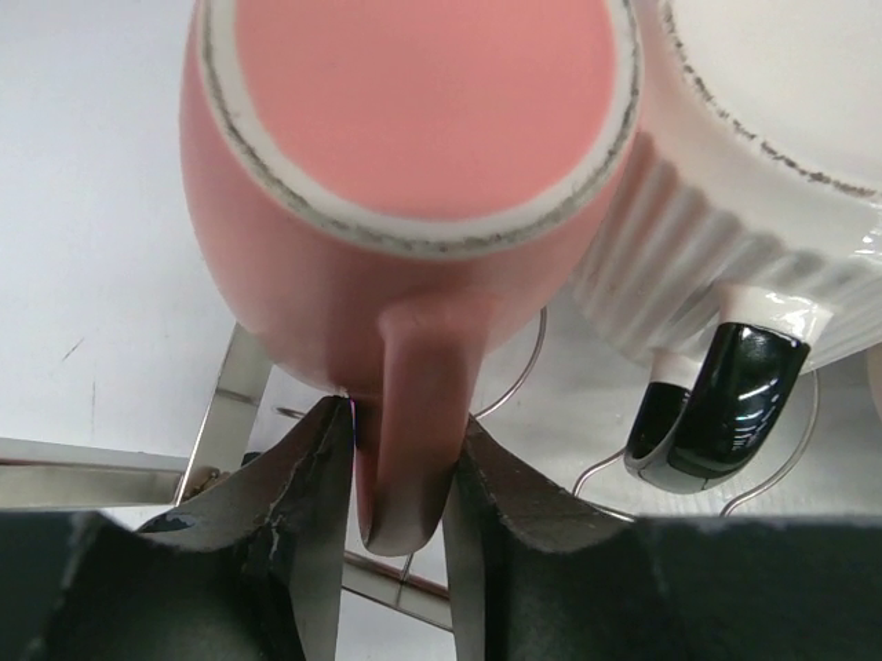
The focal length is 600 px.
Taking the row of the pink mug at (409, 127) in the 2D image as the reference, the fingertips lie below it.
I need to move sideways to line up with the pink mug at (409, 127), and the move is 0.003 m right.
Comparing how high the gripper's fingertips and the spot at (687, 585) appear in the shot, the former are higher.
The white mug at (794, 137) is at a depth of 0.076 m.
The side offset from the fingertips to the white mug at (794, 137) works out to 0.052 m right.
